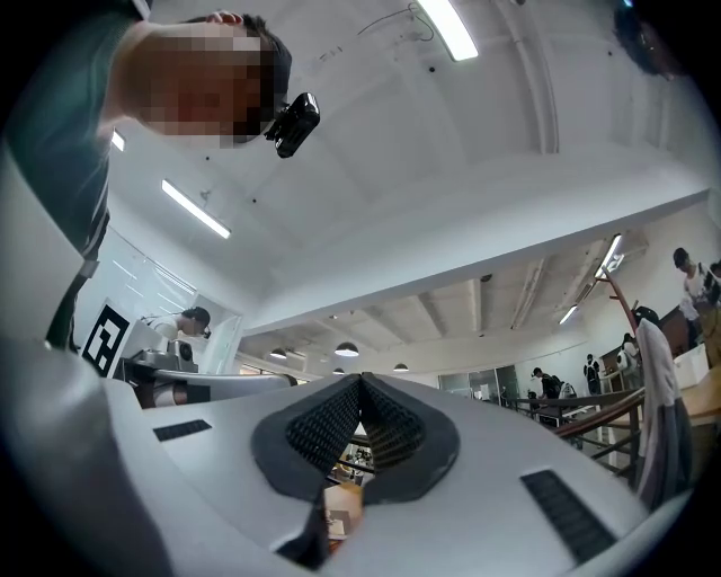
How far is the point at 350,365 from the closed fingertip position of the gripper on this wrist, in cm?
751.3

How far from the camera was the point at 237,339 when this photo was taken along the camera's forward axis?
8.623ft

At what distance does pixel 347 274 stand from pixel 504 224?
1.589m

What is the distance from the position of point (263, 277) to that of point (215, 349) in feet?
6.005

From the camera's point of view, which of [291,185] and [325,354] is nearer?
[291,185]

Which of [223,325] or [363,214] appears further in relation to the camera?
[223,325]

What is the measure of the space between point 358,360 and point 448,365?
3549 mm

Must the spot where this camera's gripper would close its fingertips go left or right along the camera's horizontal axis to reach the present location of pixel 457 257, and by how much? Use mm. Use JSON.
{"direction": "right", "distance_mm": 762}

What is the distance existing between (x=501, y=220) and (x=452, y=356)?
549.1 cm

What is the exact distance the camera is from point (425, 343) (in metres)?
5.966

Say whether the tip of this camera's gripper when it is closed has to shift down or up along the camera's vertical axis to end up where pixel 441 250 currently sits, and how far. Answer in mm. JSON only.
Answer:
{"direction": "up", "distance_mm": 378}

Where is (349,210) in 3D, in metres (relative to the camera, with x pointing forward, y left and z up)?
(2.502, 0.181, 1.225)

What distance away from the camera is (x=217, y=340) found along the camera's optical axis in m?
2.898

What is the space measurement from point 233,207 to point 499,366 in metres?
8.227

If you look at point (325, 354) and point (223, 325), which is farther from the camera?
point (325, 354)

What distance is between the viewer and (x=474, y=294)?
3435 mm

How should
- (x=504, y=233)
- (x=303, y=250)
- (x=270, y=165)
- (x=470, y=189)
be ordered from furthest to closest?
1. (x=303, y=250)
2. (x=270, y=165)
3. (x=470, y=189)
4. (x=504, y=233)

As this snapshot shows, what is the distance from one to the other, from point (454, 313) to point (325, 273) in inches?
161.24

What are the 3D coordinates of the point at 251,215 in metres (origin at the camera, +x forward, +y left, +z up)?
(2.575, 1.934, 1.295)

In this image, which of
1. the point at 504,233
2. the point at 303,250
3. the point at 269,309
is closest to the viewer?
the point at 504,233

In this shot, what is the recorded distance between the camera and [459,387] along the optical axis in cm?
531.8

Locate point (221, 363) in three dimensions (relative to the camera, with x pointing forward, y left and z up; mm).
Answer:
(2371, 2471, -1313)

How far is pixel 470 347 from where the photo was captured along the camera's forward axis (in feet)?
16.915

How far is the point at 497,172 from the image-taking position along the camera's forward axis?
4.620ft

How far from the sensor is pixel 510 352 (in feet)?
14.407

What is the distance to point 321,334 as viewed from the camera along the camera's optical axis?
620.9cm

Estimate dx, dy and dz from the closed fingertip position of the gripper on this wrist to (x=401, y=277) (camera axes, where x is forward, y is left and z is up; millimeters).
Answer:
(1332, -352, 150)
